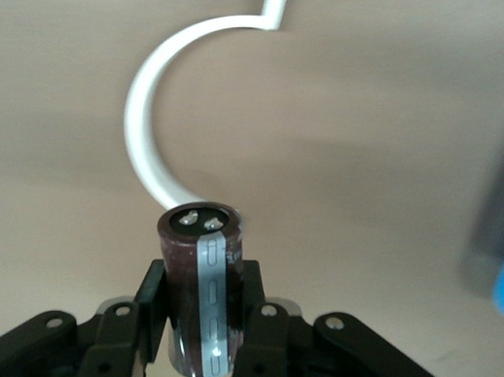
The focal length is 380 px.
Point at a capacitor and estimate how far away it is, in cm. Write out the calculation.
Position in the image: (199, 232)
Opposite edges: (168, 292), (241, 290)
Size in pixels = √((241 - 168)² + (292 - 290)²) = 73 px
True size ≈ 2.5 cm
Depth = focal length · true size / size in pixels = 380 · 2.5 / 73 = 13.0 cm
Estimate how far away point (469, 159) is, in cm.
28.9
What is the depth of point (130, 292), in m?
0.365
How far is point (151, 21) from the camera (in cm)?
26.9
